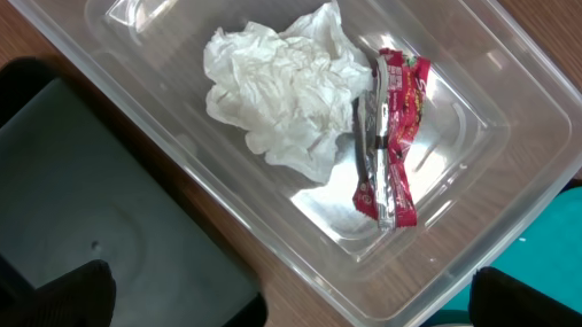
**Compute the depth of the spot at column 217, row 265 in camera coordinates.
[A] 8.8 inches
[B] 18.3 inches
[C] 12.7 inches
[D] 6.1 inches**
[C] 12.7 inches

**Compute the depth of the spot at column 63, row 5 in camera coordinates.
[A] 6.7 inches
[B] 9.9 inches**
[B] 9.9 inches

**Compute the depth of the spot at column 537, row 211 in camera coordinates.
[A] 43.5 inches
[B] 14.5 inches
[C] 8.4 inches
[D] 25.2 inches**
[C] 8.4 inches

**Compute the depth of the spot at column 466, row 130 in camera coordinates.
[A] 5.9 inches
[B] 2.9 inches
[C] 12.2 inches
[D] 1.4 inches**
[C] 12.2 inches

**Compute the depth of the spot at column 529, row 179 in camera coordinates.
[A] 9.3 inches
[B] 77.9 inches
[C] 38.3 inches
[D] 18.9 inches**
[A] 9.3 inches

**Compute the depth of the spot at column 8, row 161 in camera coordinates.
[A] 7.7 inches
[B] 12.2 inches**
[B] 12.2 inches

